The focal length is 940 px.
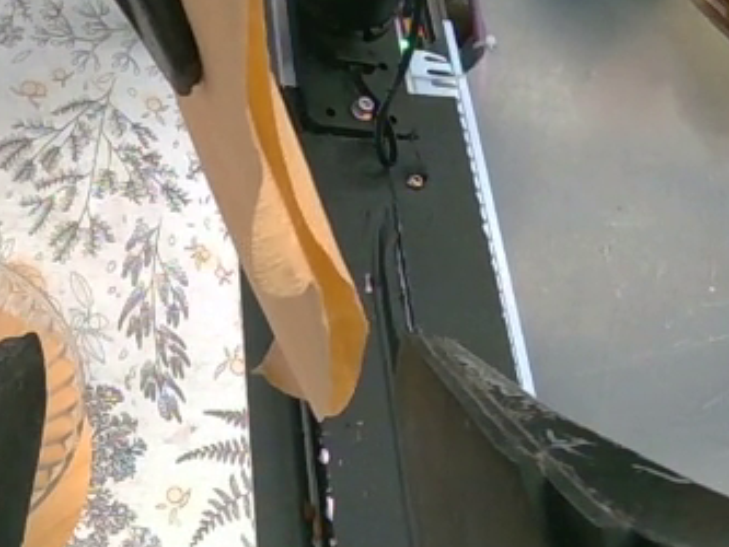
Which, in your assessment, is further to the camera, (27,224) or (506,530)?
(27,224)

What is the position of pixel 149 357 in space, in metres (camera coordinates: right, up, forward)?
(-0.106, -0.041, 0.455)

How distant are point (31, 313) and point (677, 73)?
532mm

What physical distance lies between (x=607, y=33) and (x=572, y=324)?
24.8cm

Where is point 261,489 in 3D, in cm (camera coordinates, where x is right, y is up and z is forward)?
(-5.1, -10.3, 45.4)

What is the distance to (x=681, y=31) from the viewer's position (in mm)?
737

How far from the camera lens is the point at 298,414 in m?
0.480

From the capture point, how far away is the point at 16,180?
0.467 metres

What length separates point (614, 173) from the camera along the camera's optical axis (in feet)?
2.093

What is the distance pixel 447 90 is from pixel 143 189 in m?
0.219

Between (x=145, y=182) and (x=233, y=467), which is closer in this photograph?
(x=233, y=467)

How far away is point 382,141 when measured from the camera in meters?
0.552

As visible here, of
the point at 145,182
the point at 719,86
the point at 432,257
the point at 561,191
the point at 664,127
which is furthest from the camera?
the point at 719,86

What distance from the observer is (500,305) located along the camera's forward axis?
0.551 metres

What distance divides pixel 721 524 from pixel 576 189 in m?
0.555

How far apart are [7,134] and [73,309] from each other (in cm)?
10.5

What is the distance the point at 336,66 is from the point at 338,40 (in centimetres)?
1.9

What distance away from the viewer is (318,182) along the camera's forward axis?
1.770 ft

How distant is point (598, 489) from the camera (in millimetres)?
88

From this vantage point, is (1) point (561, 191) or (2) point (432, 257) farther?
(1) point (561, 191)

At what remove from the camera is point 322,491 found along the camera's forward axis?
0.464 m

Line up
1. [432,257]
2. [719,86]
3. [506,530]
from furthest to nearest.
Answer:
[719,86], [432,257], [506,530]

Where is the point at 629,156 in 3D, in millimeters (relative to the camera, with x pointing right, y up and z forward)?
(173, 79, 651)
